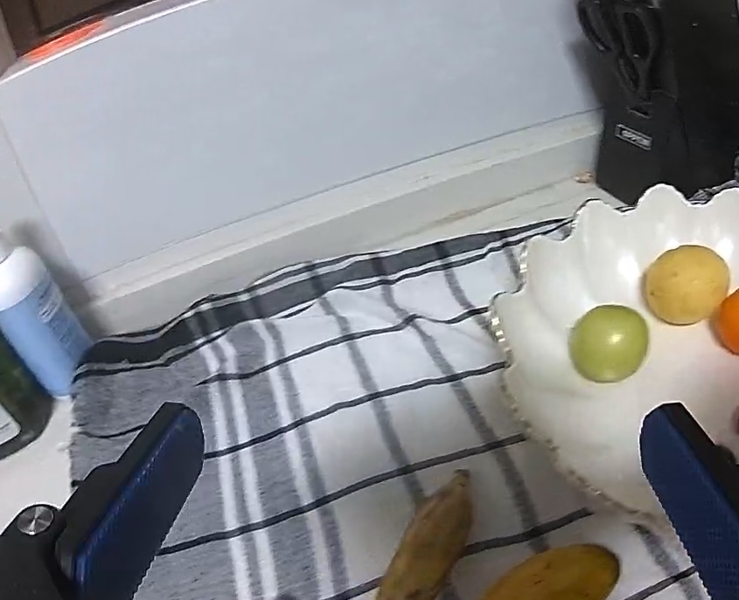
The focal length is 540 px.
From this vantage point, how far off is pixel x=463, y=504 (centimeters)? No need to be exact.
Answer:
about 27 cm
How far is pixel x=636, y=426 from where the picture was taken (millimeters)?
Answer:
about 291 mm
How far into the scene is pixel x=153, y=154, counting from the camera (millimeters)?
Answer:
about 392 mm
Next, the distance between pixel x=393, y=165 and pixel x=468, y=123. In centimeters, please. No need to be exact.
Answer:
about 8 cm
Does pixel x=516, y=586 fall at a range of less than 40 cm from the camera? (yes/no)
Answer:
yes
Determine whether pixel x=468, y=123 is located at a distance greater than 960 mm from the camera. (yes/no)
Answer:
no
